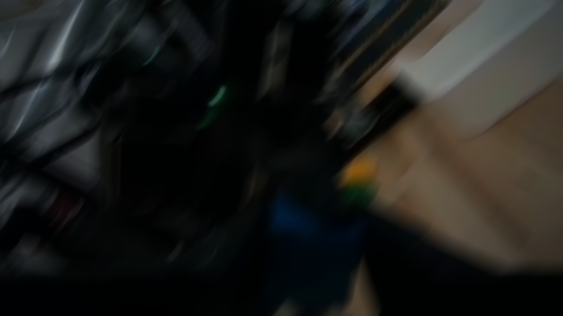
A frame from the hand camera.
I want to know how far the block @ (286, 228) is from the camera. 8.6 cm
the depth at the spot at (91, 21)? 360.9 cm
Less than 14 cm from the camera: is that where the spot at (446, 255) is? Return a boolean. true
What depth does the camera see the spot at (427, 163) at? 36.3 cm
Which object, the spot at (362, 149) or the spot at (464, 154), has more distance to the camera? the spot at (362, 149)
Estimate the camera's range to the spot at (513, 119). 30.8 cm
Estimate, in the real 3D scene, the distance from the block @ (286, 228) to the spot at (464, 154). 32.1 cm
